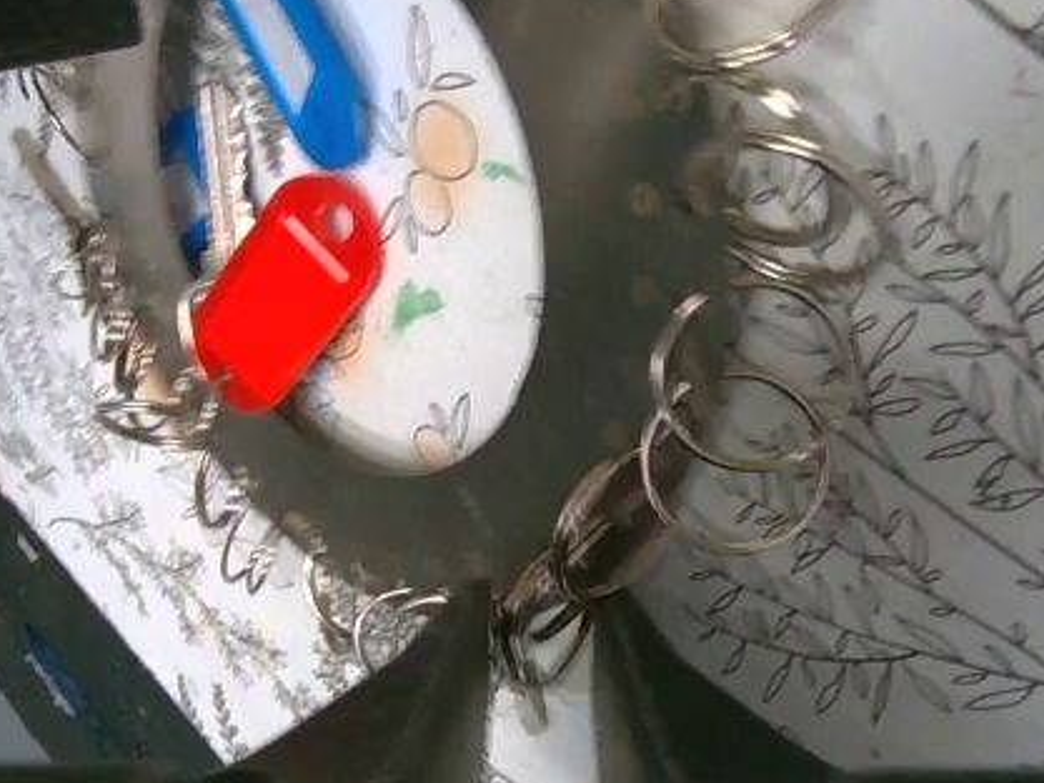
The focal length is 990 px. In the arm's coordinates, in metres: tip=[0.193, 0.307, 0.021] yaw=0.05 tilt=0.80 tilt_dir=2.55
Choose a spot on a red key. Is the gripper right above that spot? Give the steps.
Red key: at (306, 268)
Where the gripper would land: (556, 589)
Offset right in the image ~ -0.051 m
Offset up in the image ~ 0.044 m
Image right, in the arm's axes = (cos(yaw), sin(yaw)) = (cos(0.05), sin(0.05)) = (0.999, 0.050)
Image up, in the arm's axes = (-sin(yaw), cos(yaw)) = (-0.050, 0.999)
Move = offset right * image right + offset up * image up = -0.051 * (0.999, 0.050) + 0.044 * (-0.050, 0.999) = (-0.053, 0.041) m
Goal = tip + move = (0.193, 0.307) + (-0.053, 0.041) = (0.140, 0.348) m
Distance to move = sqrt((-0.053)**2 + 0.041**2) = 0.067 m
Lined up (within 0.02 m)? 0.067 >= 0.02, so no
